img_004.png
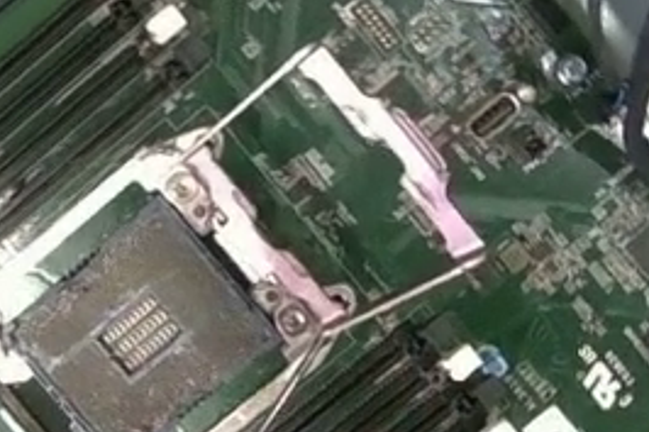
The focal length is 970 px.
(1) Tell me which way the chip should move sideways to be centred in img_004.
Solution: right
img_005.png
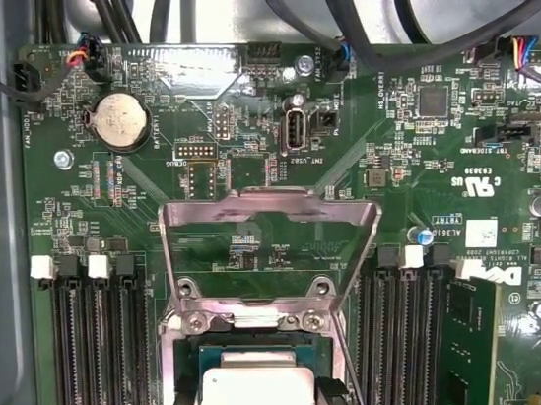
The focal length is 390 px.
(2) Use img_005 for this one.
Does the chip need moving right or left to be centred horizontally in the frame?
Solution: left
